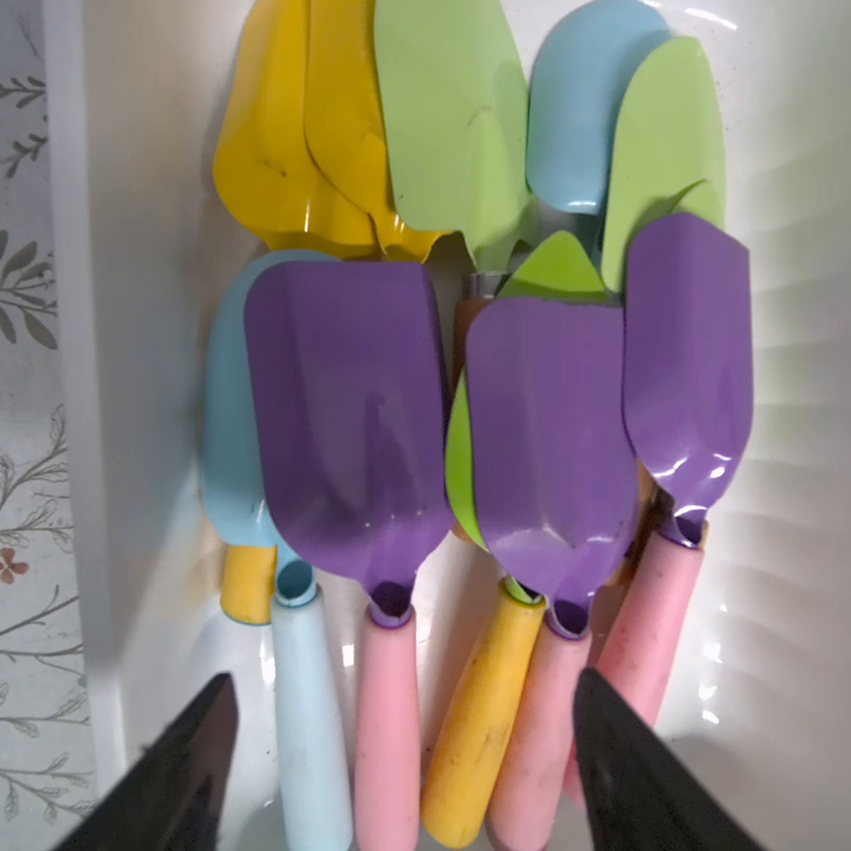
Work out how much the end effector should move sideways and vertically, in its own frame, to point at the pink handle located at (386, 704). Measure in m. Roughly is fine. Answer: 0.01 metres to the left; 0.06 metres down.
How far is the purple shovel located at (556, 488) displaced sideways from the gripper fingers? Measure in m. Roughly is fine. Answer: 0.05 metres to the right.
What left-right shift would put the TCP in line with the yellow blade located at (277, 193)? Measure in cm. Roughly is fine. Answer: 4 centimetres to the left.
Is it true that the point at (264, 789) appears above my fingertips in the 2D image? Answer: No.
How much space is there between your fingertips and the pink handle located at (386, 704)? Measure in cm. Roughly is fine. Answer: 7 centimetres.
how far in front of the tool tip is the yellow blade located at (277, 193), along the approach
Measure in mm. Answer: 94 millimetres.
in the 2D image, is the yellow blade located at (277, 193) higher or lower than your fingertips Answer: Higher.
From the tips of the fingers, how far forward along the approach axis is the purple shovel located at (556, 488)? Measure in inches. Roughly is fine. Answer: 2 inches.
